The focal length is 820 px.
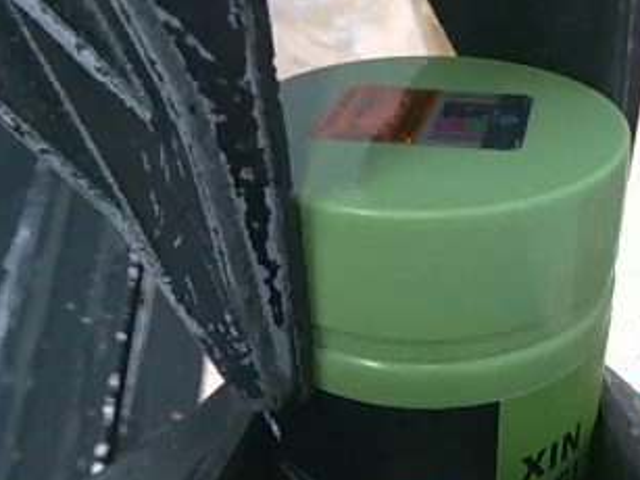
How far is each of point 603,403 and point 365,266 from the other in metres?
0.05

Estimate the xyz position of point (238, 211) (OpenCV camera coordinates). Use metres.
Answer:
(-0.007, -0.003, 0.080)

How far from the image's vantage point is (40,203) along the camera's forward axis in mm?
440

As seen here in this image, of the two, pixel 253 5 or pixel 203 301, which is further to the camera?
pixel 203 301

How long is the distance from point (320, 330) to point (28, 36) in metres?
0.04

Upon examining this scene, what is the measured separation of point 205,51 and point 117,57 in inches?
0.44

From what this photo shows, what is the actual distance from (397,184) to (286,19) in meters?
0.39

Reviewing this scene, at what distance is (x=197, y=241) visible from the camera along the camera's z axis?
8.6cm

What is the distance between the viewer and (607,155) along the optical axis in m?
0.09

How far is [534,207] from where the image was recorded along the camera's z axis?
0.08 meters

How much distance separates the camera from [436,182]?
0.08 meters

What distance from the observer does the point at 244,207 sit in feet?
0.26

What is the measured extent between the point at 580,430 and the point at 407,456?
0.078 ft

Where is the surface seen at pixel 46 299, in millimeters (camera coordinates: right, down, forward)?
(-129, 29, 413)

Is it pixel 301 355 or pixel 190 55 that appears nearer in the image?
pixel 190 55

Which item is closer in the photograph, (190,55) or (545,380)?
(190,55)

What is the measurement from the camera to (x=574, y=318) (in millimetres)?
89

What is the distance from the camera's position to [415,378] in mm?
87

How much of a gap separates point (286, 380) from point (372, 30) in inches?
14.42

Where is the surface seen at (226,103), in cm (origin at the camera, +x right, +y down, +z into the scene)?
(-0.8, -1.2, 7.3)

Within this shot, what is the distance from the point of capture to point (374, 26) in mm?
434
